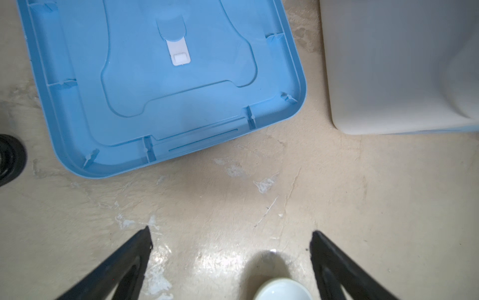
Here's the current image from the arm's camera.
**Question:** To slide the blue lid away from the centre of the photo, which side of it should you push on, left or right?
**Answer:** right

**Question:** Suppose another picture is butted against this photo's left edge. Is the blue lid nearer that shared border than the opposite edge?
**Answer:** yes

